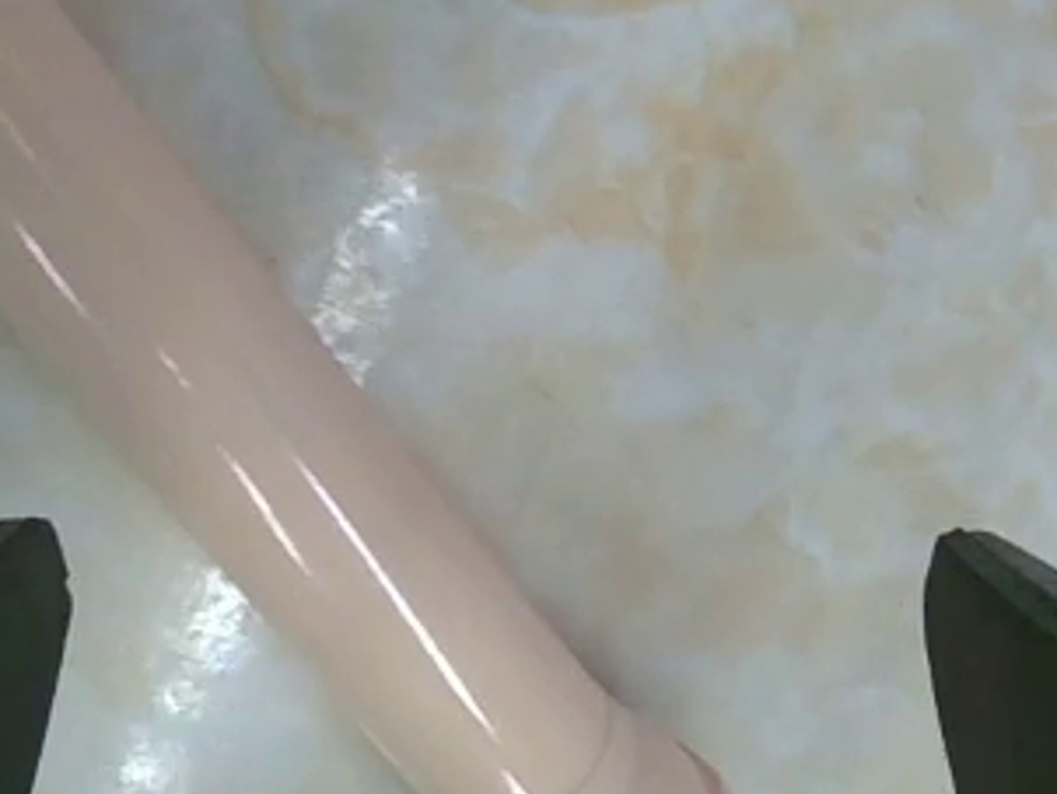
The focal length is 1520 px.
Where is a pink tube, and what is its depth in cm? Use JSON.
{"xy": [253, 466], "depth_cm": 20.9}
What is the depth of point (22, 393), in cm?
22.7
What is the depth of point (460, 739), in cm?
23.4
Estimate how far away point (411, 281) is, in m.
0.249
